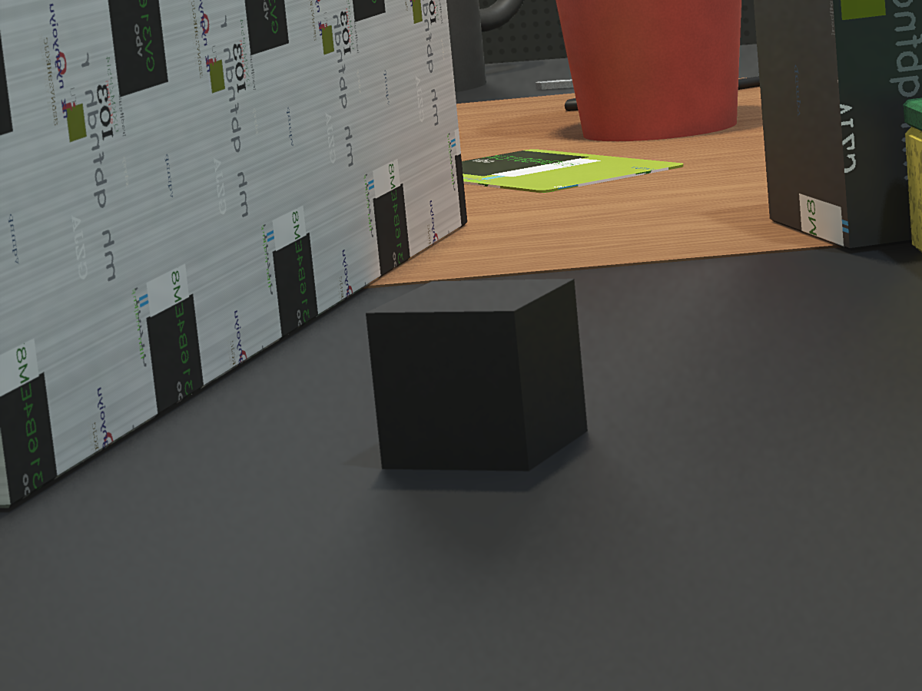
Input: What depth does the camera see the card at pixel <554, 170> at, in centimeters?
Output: 84.1 cm
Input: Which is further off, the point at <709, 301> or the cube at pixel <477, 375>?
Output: the point at <709, 301>
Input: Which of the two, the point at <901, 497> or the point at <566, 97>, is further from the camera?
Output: the point at <566, 97>
